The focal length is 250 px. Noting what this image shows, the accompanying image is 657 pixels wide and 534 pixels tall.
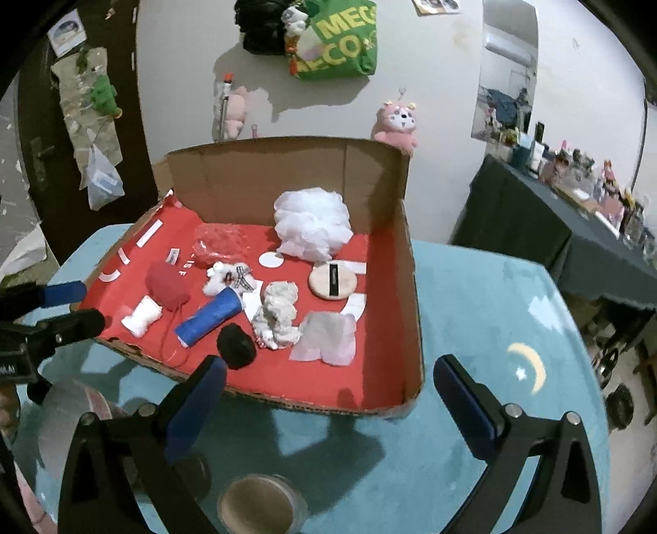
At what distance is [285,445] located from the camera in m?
0.164

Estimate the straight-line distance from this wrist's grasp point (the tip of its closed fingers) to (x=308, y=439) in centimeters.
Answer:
9.4

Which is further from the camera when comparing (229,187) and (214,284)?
(229,187)

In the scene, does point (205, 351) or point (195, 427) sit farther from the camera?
point (205, 351)

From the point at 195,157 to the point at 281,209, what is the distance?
0.169 metres

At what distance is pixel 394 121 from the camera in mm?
798

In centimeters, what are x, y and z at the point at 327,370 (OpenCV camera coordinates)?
(-0.1, 7.3, 20.9)

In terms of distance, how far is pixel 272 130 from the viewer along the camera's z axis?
973 millimetres

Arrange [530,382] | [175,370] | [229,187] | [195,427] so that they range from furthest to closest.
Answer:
[229,187] → [530,382] → [175,370] → [195,427]

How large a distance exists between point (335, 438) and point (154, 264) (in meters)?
0.275

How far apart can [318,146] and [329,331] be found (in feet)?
0.723

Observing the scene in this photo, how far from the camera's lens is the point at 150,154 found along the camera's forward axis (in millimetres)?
1086

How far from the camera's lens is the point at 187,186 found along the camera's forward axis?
1.092 ft

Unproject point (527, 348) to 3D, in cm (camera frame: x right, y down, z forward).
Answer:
(23.2, 7.4, 22.1)

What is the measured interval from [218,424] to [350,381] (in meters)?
0.119

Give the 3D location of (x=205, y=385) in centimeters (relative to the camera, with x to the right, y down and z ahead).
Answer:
(-4.8, 3.9, 8.4)

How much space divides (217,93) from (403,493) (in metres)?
1.405

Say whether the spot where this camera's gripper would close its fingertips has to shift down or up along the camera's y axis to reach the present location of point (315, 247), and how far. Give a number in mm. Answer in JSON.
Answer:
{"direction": "up", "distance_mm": 80}

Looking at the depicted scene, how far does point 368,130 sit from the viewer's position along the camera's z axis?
0.924 meters

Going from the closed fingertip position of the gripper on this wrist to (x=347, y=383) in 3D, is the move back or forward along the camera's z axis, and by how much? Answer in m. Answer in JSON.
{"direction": "forward", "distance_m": 0.071}

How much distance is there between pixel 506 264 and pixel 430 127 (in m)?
0.837

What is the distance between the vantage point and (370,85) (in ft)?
2.547

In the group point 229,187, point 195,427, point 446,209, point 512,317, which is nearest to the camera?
point 195,427

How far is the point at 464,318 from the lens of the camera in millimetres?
256

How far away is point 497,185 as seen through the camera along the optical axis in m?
0.782

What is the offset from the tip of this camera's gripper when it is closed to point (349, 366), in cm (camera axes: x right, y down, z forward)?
(1.7, 3.5, 8.3)
